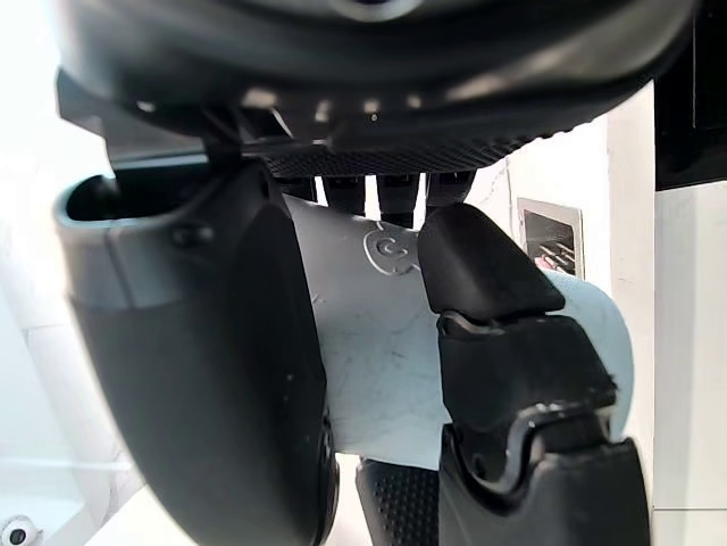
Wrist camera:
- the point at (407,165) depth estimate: 7.9 cm.
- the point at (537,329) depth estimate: 6.1 cm.
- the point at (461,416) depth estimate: 6.9 cm.
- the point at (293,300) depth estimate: 6.5 cm.
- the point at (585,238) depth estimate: 40.5 cm.
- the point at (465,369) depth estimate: 6.7 cm.
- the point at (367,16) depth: 4.4 cm.
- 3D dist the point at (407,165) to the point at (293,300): 4.1 cm.
